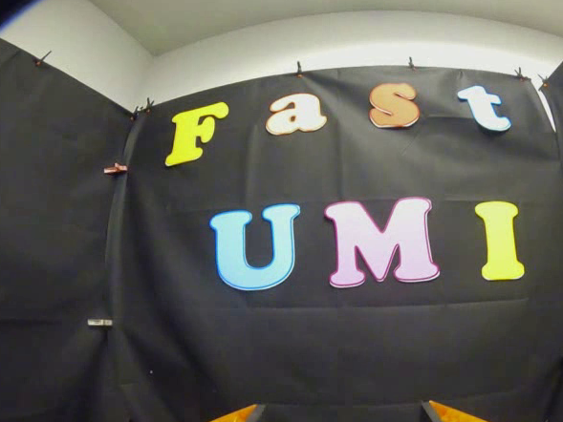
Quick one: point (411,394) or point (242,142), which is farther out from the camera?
Point (242,142).
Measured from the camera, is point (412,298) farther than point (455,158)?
Nope.
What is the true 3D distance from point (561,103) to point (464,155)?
68.9 centimetres.
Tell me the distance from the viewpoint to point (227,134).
138.0 centimetres.
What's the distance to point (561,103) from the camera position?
94.6 centimetres.
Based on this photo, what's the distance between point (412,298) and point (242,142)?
98.1 centimetres.
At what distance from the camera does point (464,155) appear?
104.9 centimetres.
